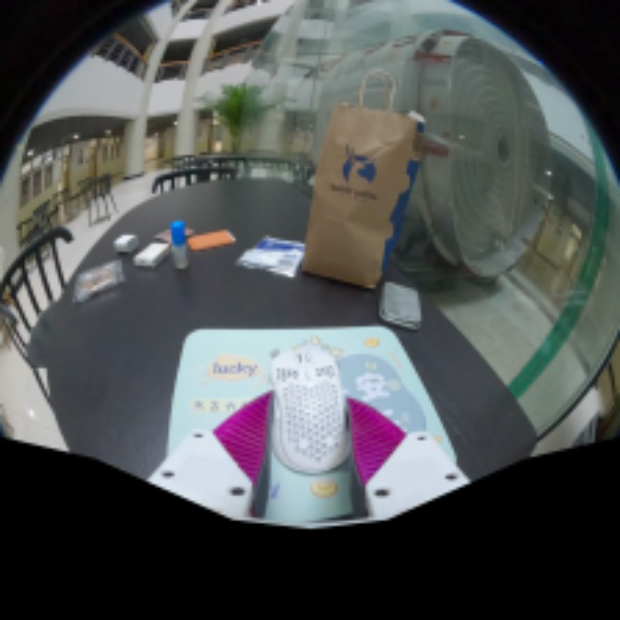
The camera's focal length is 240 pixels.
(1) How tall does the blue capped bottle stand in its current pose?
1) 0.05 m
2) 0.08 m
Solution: 2)
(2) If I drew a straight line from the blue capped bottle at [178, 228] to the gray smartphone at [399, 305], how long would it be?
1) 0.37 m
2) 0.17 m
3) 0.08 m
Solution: 1)
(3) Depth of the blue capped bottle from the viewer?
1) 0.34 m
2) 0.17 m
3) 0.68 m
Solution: 1)
